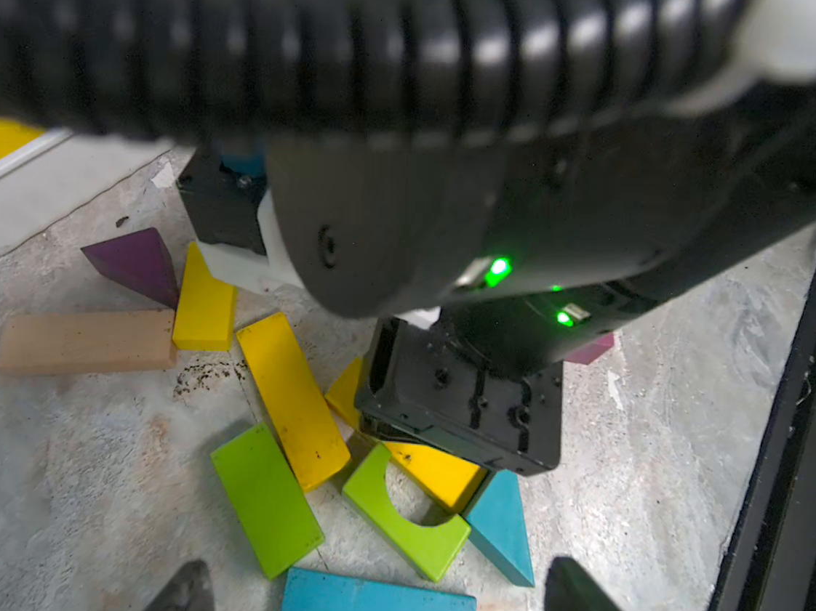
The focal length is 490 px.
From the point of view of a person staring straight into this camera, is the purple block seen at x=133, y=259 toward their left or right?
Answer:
right
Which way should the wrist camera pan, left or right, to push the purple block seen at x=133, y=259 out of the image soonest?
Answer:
right
